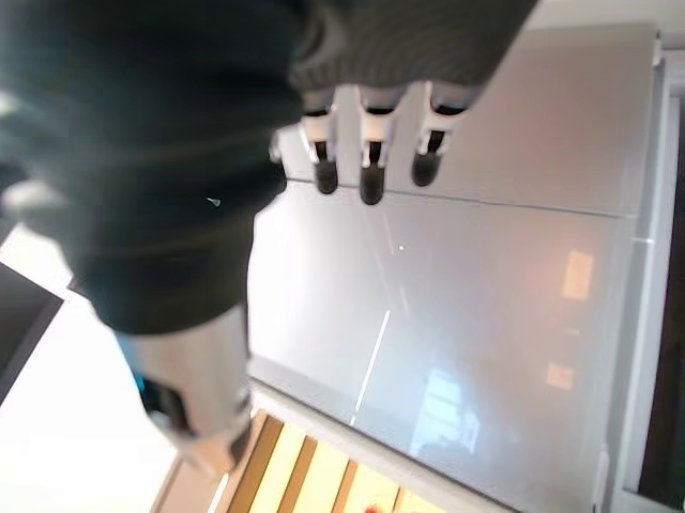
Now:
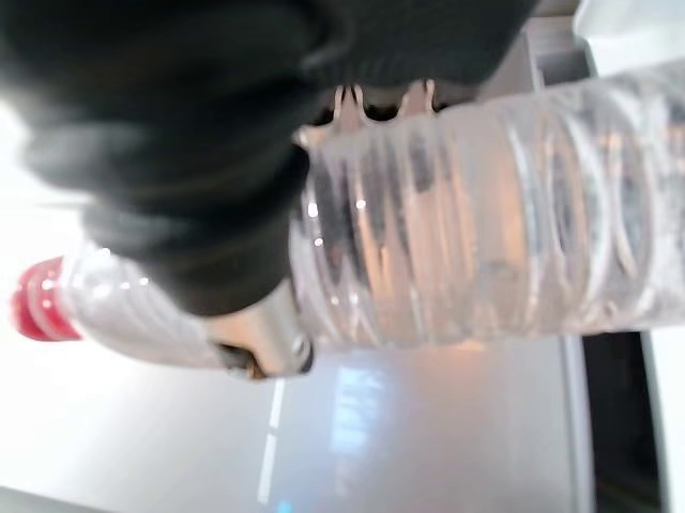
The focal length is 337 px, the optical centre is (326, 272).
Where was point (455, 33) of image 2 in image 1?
on the gripper
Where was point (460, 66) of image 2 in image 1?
on the gripper
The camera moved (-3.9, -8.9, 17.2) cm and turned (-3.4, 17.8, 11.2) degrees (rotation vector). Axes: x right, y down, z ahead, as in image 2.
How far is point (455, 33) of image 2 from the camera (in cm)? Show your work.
Match in image 1: it moves with the camera, so can't triangulate
Estimated depth ≈ 5.5 cm
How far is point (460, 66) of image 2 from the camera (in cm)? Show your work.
Match in image 1: it moves with the camera, so can't triangulate
Estimated depth ≈ 6.3 cm
